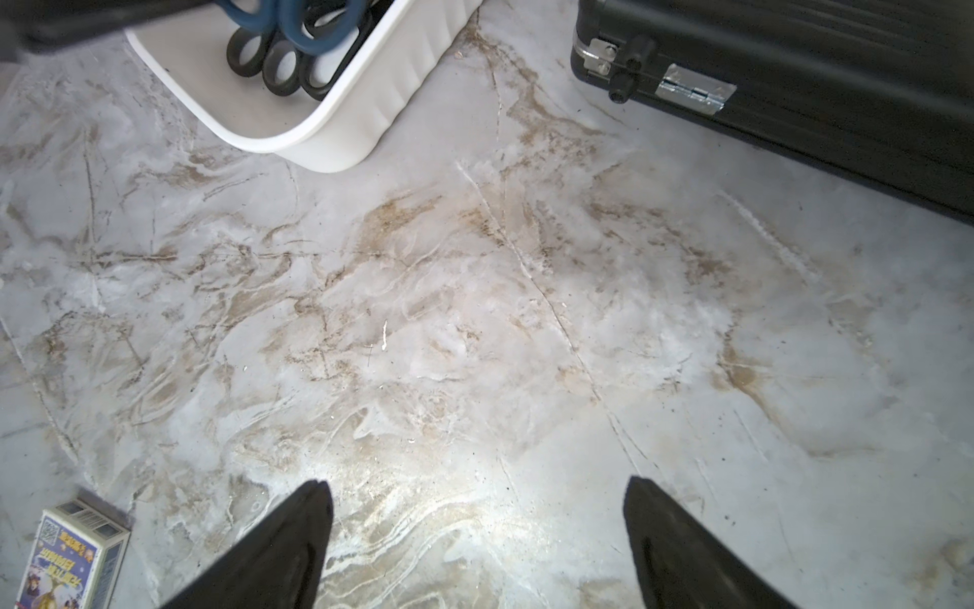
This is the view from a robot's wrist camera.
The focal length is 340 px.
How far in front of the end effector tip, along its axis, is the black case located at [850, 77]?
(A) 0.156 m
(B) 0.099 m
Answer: (B)
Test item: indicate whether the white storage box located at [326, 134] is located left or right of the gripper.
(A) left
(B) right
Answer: (A)
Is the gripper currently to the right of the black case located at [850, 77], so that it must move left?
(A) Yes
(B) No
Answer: (B)
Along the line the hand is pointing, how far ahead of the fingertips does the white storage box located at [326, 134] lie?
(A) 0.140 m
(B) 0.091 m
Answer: (A)
